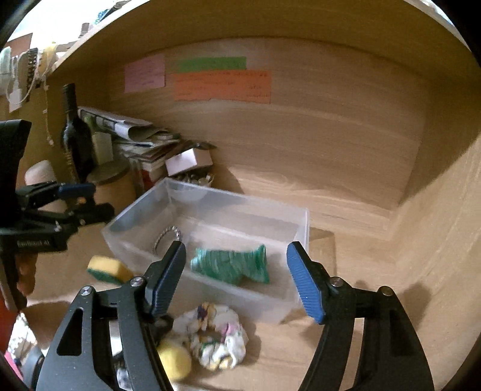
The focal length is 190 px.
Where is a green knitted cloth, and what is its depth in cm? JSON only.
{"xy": [231, 265], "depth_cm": 23.3}
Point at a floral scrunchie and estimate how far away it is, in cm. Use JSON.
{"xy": [213, 337], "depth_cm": 16.0}
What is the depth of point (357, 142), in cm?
27.1
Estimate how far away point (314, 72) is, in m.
0.237
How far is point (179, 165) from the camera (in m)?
0.346
